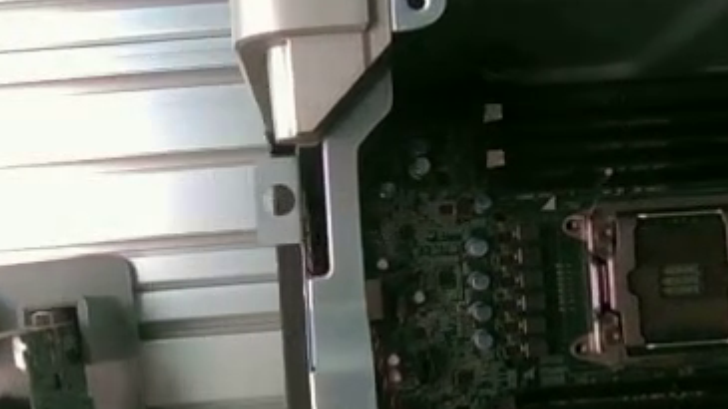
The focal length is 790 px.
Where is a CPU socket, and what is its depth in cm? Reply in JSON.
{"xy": [677, 268], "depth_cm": 35.2}
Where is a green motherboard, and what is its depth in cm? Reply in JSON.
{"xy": [677, 310], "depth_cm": 35.2}
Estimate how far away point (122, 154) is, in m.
0.37
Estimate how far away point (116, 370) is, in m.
0.37
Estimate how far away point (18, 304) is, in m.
0.37
